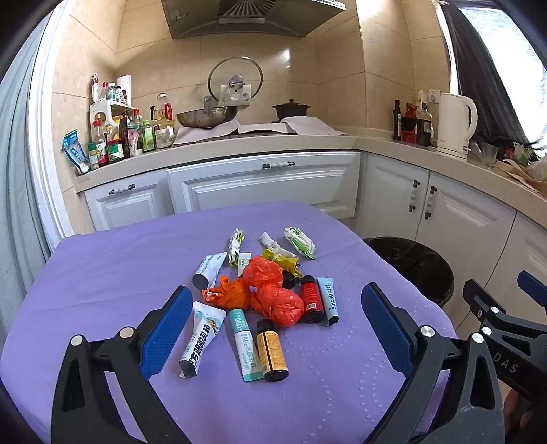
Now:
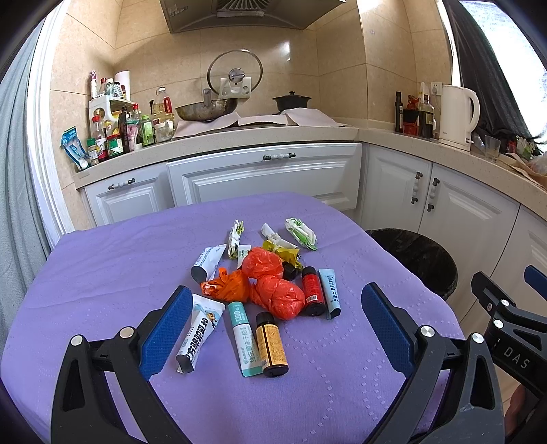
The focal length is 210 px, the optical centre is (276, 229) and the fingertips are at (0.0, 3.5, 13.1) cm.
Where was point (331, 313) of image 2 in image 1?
[330, 320]
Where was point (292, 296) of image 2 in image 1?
[292, 304]
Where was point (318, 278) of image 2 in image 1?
[316, 286]
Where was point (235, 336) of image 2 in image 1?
[236, 342]
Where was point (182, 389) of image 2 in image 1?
[184, 393]
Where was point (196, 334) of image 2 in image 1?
[198, 340]
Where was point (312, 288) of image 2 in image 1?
[311, 296]
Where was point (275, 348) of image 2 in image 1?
[275, 354]
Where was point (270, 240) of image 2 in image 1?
[269, 249]
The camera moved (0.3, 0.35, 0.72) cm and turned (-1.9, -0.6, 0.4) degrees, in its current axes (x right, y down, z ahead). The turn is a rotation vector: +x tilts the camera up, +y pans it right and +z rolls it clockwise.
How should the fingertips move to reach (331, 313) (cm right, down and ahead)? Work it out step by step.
Match in image 1: (330, 320)
Lens distortion: small
With the camera's turn undone = (330, 320) rotated by (1.9, 0.6, -0.4) degrees = (332, 312)
Parallax in x = 332 - 331 = 1 px, too small to triangulate
Estimated depth ~ 21.1 cm
Right of the camera ~ 6.1 cm
Down from the camera ~ 9.2 cm
From the fingertips = (right, down, depth) - fingertips = (6.1, 9.2, 21.1) - (0.0, 3.5, 13.1) = (6.1, 5.7, 8.0) cm
Between the fingers? no
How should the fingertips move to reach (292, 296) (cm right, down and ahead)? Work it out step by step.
Match in image 1: (292, 304)
Lens distortion: small
With the camera's turn undone = (292, 304) rotated by (1.9, 0.6, -0.4) degrees = (295, 296)
Parallax in x = 295 - 292 = 3 px, too small to triangulate
Estimated depth ~ 21.3 cm
Right of the camera ~ 1.8 cm
Down from the camera ~ 7.1 cm
From the fingertips = (right, down, depth) - fingertips = (1.8, 7.1, 21.3) - (0.0, 3.5, 13.1) = (1.8, 3.6, 8.2) cm
Between the fingers? no
